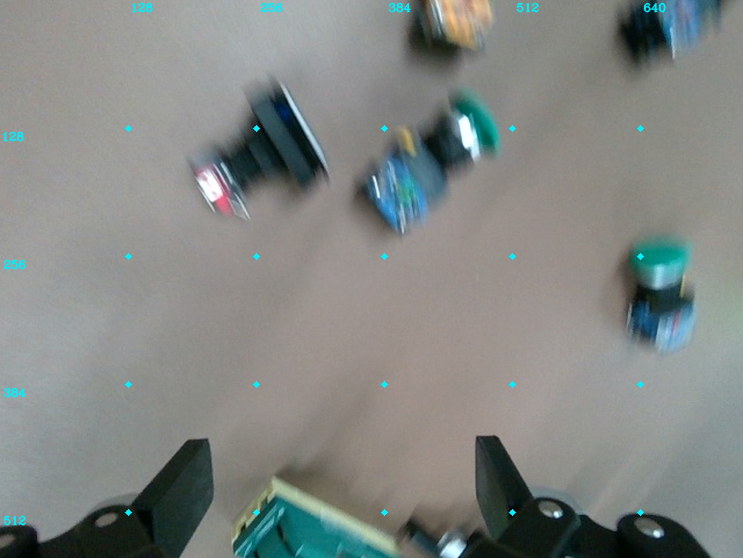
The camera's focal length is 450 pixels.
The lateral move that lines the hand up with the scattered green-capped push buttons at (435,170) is 4.5 cm right.
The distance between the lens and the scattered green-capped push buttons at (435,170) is 24.1 cm.
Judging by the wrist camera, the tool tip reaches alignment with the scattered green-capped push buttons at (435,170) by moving up.
